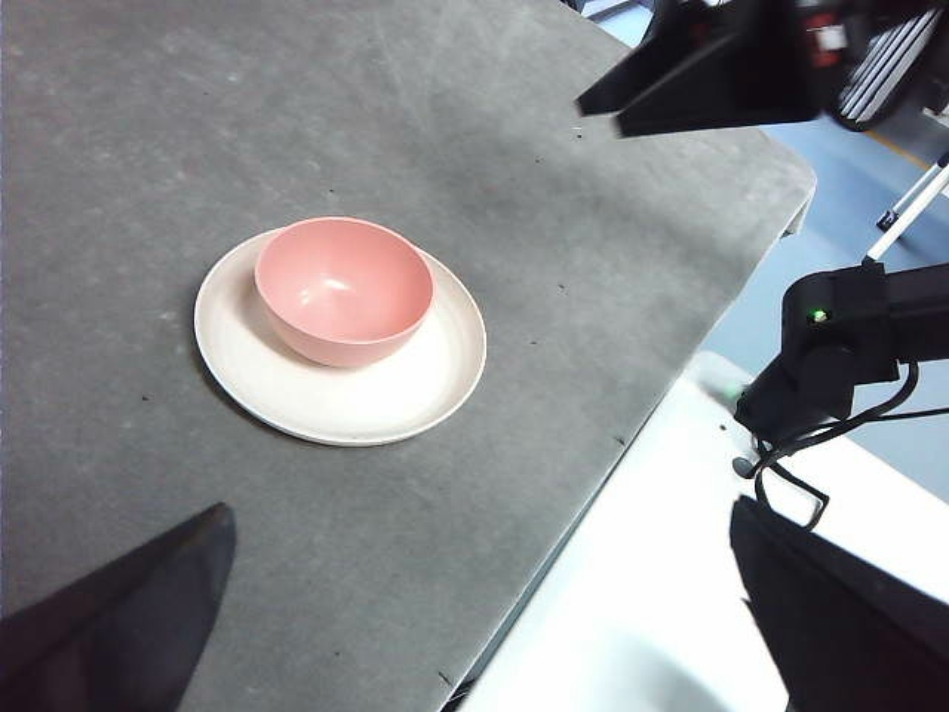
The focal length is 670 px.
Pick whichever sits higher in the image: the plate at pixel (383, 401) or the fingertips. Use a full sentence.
The plate at pixel (383, 401) is higher in the image.
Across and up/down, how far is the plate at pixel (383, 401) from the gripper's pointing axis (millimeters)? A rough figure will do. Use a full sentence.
The gripper should go 72 mm to the left and 120 mm down.
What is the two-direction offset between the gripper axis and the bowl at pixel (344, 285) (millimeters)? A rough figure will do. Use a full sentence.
The gripper should go 109 mm to the left and 58 mm down.
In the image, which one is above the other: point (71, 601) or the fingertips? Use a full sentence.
In the image, the fingertips are above point (71, 601).
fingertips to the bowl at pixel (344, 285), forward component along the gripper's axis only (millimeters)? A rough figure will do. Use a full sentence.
The gripper's remaining advance to be level with the bowl at pixel (344, 285) is 394 mm.
